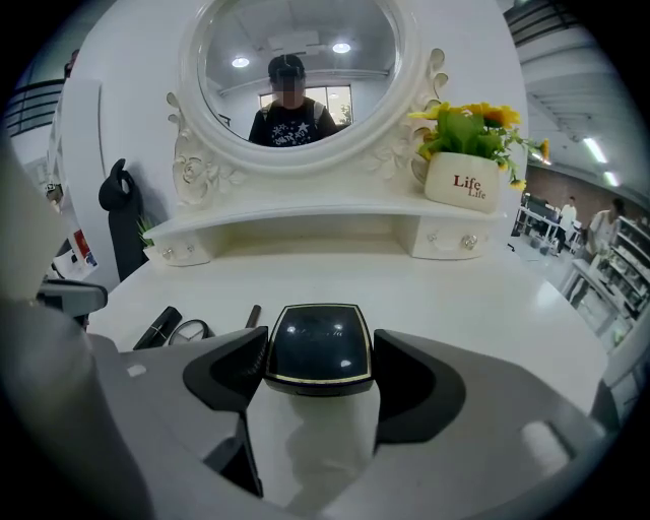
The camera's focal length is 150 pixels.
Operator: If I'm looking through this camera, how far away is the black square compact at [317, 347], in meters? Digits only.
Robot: 0.097
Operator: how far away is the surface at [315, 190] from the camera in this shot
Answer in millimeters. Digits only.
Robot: 291
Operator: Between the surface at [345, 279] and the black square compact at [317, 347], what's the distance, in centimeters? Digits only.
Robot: 12.0
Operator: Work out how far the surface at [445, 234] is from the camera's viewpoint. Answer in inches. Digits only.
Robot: 7.8
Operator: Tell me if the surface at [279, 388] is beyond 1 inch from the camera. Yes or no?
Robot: yes
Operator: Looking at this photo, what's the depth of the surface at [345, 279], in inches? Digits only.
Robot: 8.1
